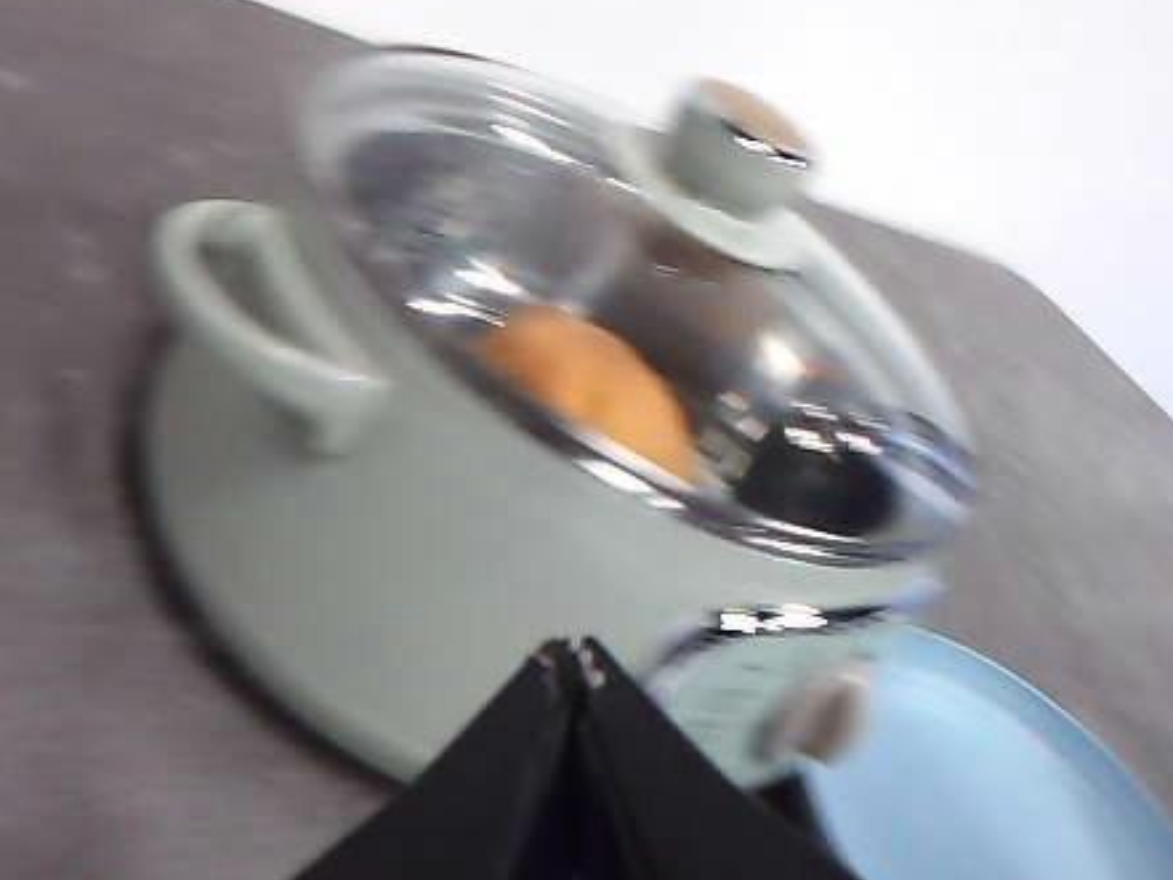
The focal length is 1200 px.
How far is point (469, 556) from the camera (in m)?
0.293
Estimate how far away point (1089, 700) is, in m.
0.596
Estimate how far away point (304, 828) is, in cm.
33.4
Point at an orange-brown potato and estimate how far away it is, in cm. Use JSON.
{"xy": [591, 384], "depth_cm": 37.2}
